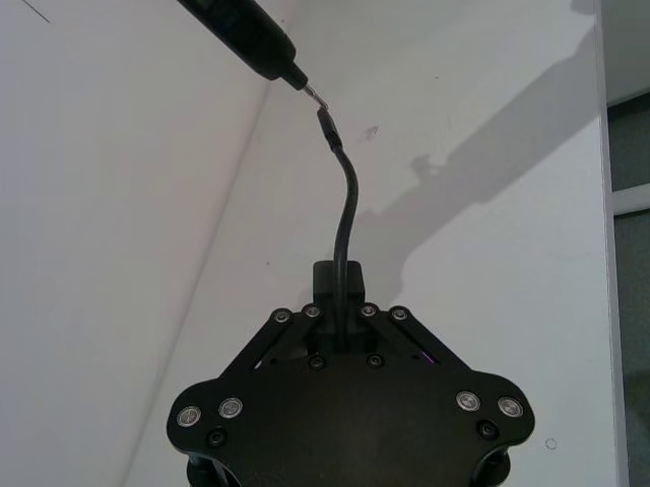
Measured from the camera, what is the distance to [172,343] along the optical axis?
21.33 inches

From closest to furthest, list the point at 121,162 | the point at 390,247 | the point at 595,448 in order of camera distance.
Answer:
the point at 595,448
the point at 390,247
the point at 121,162

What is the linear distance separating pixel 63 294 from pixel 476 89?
484 millimetres

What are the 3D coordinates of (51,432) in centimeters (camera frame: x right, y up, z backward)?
(-30.5, -21.0, -44.2)

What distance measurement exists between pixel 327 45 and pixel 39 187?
17.26 inches

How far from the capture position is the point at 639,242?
2.688 feet

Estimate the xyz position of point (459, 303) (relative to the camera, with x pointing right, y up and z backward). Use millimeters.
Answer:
(94, -41, -278)

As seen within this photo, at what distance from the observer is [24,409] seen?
429 millimetres

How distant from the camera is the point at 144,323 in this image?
517mm

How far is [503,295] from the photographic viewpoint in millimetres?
261

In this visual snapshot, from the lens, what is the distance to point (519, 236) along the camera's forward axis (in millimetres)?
273

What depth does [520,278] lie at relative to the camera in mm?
259

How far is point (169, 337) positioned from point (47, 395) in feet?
0.480

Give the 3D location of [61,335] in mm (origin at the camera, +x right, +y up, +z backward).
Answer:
(-298, -102, -450)

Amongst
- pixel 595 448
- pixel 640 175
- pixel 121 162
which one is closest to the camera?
pixel 595 448

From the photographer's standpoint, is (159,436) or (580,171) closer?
(580,171)

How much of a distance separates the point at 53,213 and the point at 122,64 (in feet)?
0.660

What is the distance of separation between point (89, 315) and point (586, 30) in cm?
57.2

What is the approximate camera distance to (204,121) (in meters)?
0.583

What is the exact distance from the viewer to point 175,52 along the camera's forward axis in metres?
0.542

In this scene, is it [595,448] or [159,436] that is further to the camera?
[159,436]

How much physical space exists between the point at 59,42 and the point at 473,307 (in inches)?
19.78

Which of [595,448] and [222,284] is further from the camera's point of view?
[222,284]
